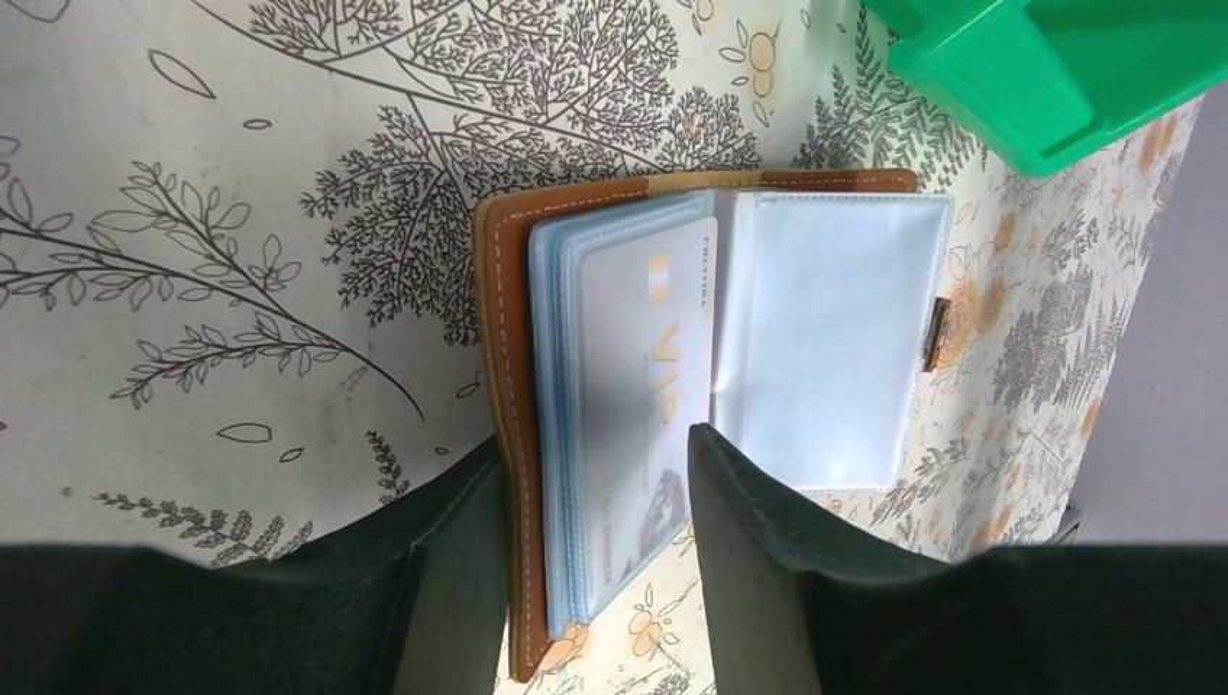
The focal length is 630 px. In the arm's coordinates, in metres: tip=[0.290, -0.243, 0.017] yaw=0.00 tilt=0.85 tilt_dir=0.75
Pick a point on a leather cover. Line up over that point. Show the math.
Leather cover: at (509, 213)
Spot straight below the gripper: (607, 432)
Error right in the image ≈ -0.026 m
Error up in the image ≈ 0.053 m
Image right, in the arm's axes = (cos(yaw), sin(yaw)) = (cos(0.00), sin(0.00)) = (1.000, 0.000)
Image up, in the arm's axes = (-sin(yaw), cos(yaw)) = (0.000, 1.000)
Move = error right × image right + error up × image up = -0.026 × (1.000, 0.000) + 0.053 × (0.000, 1.000) = (-0.026, 0.053) m
Goal = tip + move = (0.290, -0.243) + (-0.026, 0.053) = (0.264, -0.190) m
Length of the move = √((-0.026)² + 0.053²) = 0.059 m
Already lined up (within 0.02 m)? 0.059 ≥ 0.02, so no
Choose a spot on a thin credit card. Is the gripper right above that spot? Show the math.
Thin credit card: at (650, 275)
Spot straight below the gripper: (607, 432)
Error right in the image ≈ 0.008 m
Error up in the image ≈ 0.037 m
Image right, in the arm's axes = (cos(yaw), sin(yaw)) = (cos(0.00), sin(0.00)) = (1.000, 0.000)
Image up, in the arm's axes = (-sin(yaw), cos(yaw)) = (0.000, 1.000)
Move = error right × image right + error up × image up = 0.008 × (1.000, 0.000) + 0.037 × (0.000, 1.000) = (0.008, 0.037) m
Goal = tip + move = (0.290, -0.243) + (0.008, 0.037) = (0.298, -0.206) m
Length of the move = √(0.008² + 0.037²) = 0.038 m
Lined up (within 0.02 m)? 0.038 ≥ 0.02, so no
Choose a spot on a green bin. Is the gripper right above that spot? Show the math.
Green bin: at (1054, 73)
Spot straight below the gripper: (607, 432)
Error right in the image ≈ 0.145 m
Error up in the image ≈ 0.085 m
Image right, in the arm's axes = (cos(yaw), sin(yaw)) = (cos(0.00), sin(0.00)) = (1.000, 0.000)
Image up, in the arm's axes = (-sin(yaw), cos(yaw)) = (0.000, 1.000)
Move = error right × image right + error up × image up = 0.145 × (1.000, 0.000) + 0.085 × (0.000, 1.000) = (0.145, 0.085) m
Goal = tip + move = (0.290, -0.243) + (0.145, 0.085) = (0.435, -0.158) m
Length of the move = √(0.145² + 0.085²) = 0.168 m
Lined up (within 0.02 m)? 0.168 ≥ 0.02, so no
